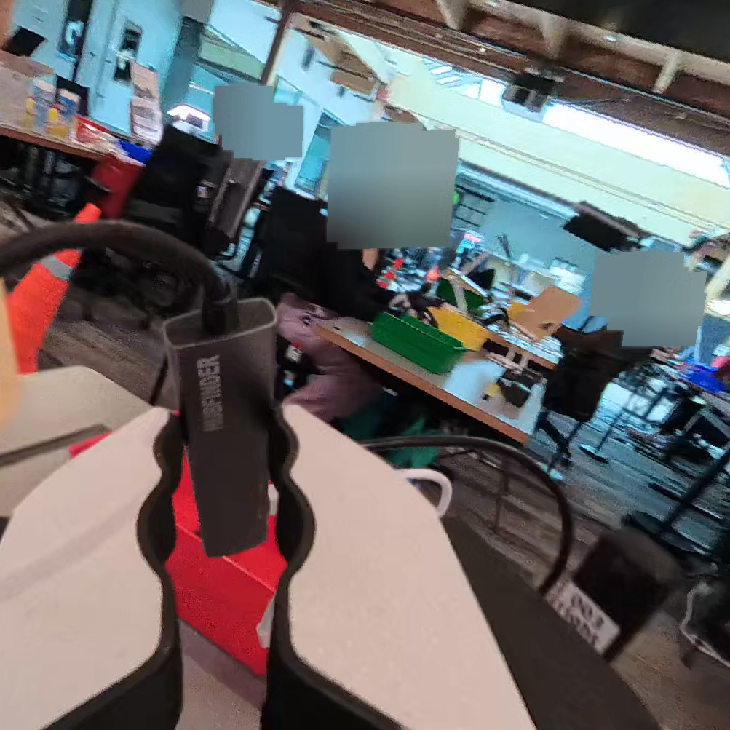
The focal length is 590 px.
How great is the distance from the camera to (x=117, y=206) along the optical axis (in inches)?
115.64

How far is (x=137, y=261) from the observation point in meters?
4.07

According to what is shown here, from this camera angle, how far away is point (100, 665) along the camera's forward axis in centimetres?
5.9

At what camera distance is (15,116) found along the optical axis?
98.95 inches

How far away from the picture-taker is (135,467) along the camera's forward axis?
0.317 ft

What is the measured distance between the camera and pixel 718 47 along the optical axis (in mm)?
4140

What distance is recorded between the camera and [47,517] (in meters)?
0.08

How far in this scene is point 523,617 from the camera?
79 mm
